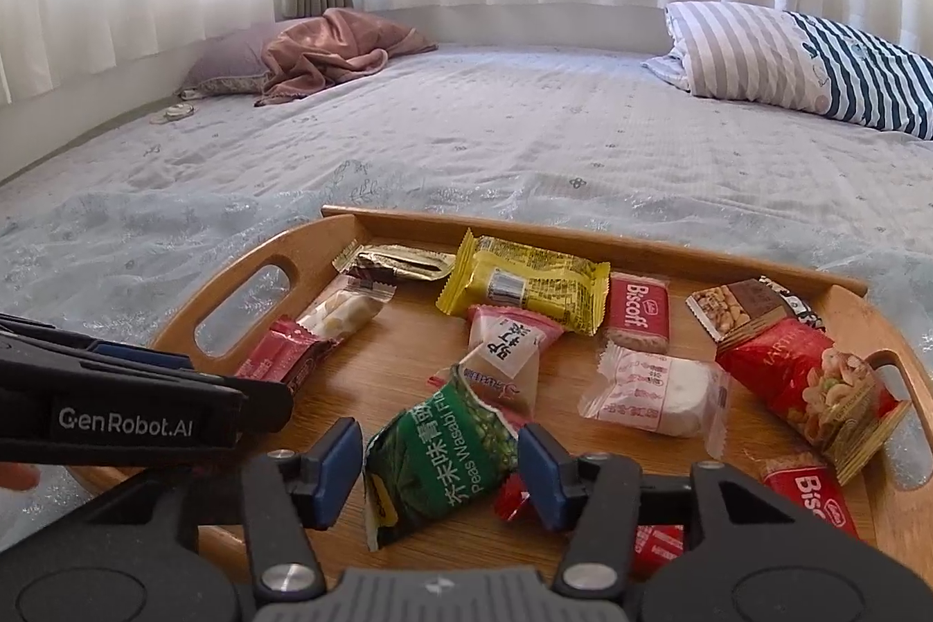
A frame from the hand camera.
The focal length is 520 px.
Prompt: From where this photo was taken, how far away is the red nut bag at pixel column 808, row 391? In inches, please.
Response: ~6.5in

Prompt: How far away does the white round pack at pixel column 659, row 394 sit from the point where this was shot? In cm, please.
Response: ~18.5cm

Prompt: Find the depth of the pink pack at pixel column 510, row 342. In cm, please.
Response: ~20.8cm

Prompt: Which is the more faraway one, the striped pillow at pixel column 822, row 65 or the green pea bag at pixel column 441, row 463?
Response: the striped pillow

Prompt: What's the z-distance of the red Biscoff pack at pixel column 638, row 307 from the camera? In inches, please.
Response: ~9.8in

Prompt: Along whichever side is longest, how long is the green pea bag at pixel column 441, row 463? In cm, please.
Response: ~5.5cm

